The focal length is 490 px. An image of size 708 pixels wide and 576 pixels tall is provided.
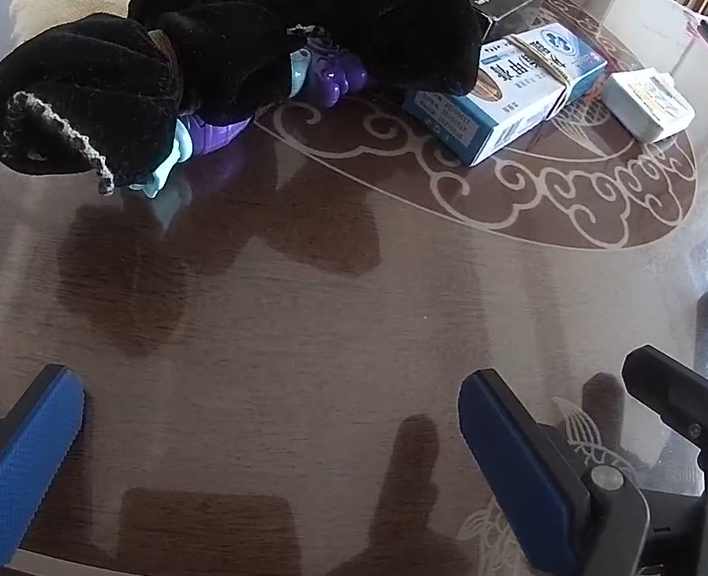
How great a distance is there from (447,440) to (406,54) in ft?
0.35

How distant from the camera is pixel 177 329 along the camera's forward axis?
12.5 cm

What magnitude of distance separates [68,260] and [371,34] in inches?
4.30

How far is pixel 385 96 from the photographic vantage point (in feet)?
0.65

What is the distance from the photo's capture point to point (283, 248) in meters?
0.15

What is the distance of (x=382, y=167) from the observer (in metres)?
0.17

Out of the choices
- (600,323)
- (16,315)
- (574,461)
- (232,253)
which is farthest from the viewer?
(600,323)

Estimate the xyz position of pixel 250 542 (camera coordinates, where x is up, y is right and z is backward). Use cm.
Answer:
(-6.2, -2.2, -10.4)

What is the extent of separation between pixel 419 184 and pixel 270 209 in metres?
0.06

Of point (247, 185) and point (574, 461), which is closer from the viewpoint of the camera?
point (574, 461)

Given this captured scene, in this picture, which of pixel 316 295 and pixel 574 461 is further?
pixel 316 295

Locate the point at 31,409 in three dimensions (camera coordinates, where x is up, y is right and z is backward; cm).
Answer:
(-2.6, -6.3, -8.1)

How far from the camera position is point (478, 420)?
11.0 centimetres

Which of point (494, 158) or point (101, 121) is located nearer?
point (101, 121)

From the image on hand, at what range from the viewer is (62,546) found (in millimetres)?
89

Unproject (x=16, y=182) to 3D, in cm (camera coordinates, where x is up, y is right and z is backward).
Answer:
(3.4, -11.2, -13.1)

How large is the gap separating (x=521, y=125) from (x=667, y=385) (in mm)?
121

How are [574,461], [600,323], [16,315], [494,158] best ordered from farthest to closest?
[494,158], [600,323], [16,315], [574,461]

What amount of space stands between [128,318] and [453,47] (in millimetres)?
116

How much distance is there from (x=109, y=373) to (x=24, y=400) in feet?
0.10

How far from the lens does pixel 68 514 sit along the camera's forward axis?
3.69 inches

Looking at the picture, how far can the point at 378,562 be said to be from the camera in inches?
4.31

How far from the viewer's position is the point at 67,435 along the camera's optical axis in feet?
0.31
